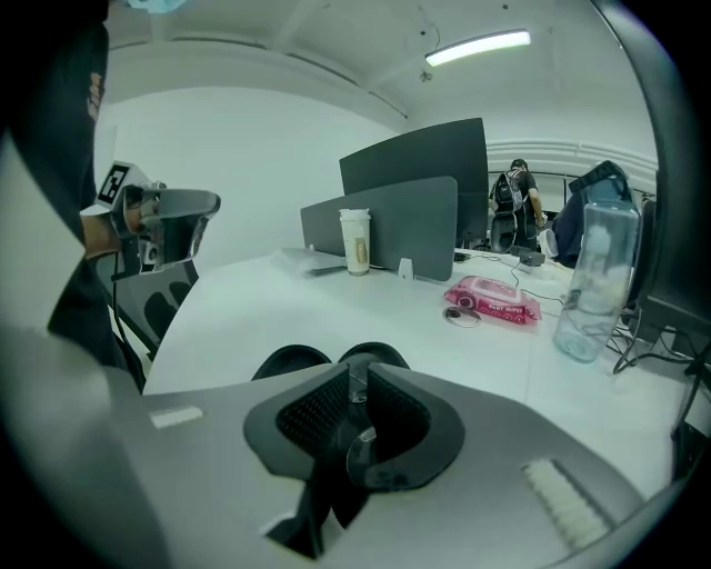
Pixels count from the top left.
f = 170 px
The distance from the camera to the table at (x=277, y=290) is 43 cm.
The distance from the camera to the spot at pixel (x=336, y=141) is 172 cm.
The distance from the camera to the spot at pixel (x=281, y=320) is 29 cm.
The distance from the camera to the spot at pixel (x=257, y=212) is 138 cm.
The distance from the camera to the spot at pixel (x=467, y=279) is 32 cm.
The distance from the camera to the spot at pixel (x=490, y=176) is 204 cm.
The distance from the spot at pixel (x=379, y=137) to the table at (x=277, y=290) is 291 cm.
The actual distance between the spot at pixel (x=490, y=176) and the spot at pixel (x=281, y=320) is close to 342 cm.
